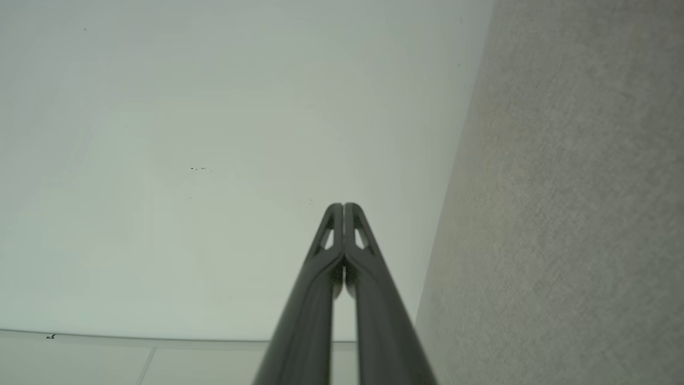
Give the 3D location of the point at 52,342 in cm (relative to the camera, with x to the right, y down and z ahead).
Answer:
(-86.4, 44.7, 79.3)

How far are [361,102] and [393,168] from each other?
142mm

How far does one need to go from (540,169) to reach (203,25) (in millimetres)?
521

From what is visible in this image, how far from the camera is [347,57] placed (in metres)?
0.48

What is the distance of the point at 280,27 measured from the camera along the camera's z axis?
0.47 meters

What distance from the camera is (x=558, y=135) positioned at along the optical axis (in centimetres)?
17.9

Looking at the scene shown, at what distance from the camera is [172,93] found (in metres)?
0.51

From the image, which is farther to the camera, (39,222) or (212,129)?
(39,222)

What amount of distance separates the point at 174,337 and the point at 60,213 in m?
0.46

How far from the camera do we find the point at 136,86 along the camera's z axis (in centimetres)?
50.2

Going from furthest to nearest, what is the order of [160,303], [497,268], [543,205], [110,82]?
[160,303]
[110,82]
[497,268]
[543,205]

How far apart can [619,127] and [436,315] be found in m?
0.35

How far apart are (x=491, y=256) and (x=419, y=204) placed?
357 mm

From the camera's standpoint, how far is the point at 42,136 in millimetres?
539

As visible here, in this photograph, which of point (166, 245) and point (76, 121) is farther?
point (166, 245)

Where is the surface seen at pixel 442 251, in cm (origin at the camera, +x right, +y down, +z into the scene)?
(14.2, 8.2, 40.2)

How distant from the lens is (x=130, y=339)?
2.674 feet

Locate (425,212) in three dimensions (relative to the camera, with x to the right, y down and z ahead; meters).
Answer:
(0.181, 0.043, 0.622)

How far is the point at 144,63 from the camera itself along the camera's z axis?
1.599 ft

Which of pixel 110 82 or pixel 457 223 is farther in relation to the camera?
pixel 110 82

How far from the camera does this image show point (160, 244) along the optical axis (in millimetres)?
659

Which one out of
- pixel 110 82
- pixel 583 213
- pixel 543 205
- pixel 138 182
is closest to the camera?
pixel 583 213
